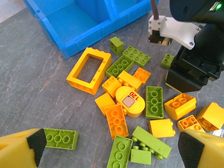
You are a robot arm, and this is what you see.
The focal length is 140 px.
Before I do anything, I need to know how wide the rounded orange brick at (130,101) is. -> Around 0.039 m.
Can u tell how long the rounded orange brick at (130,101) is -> Around 0.063 m.
